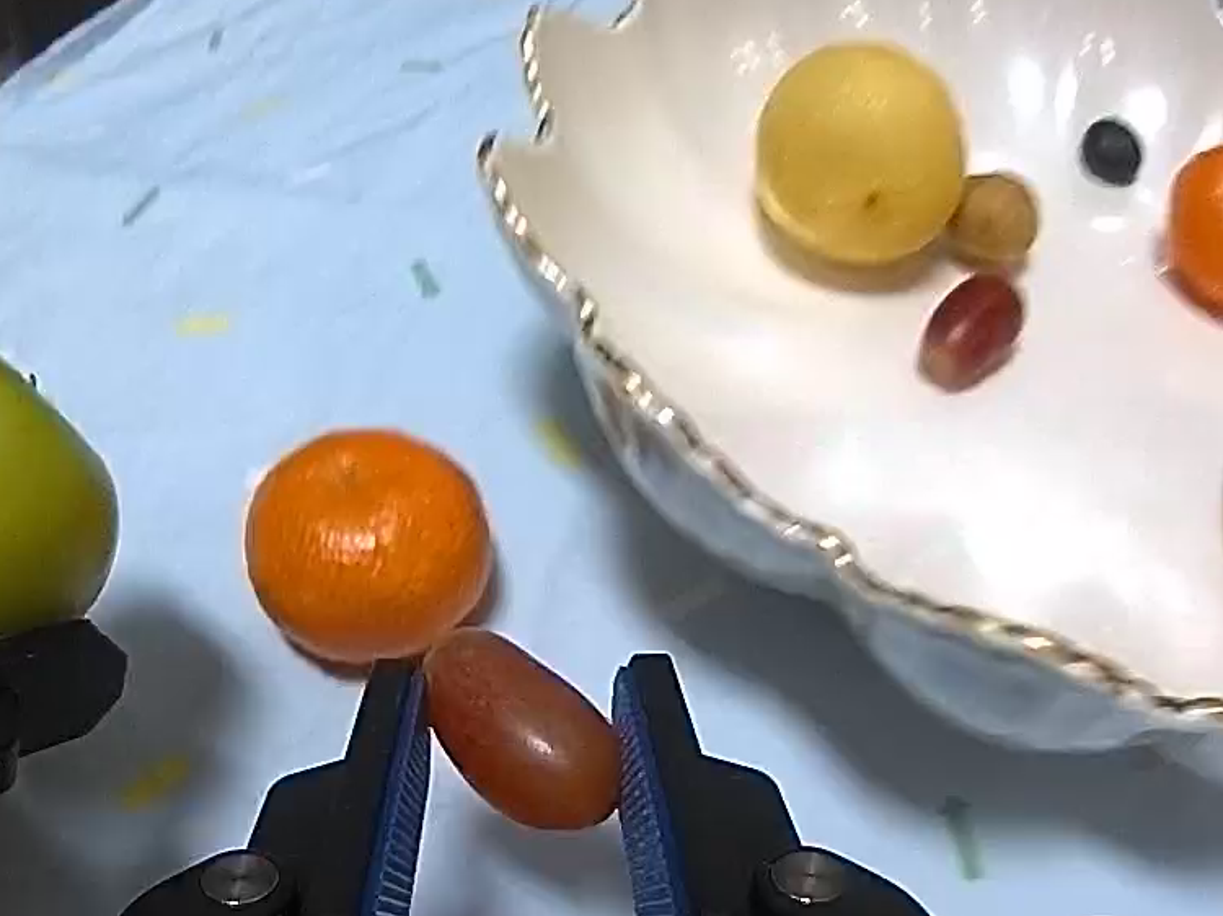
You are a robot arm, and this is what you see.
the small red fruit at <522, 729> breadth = 1.7 centimetres
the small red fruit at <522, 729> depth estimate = 11.5 centimetres
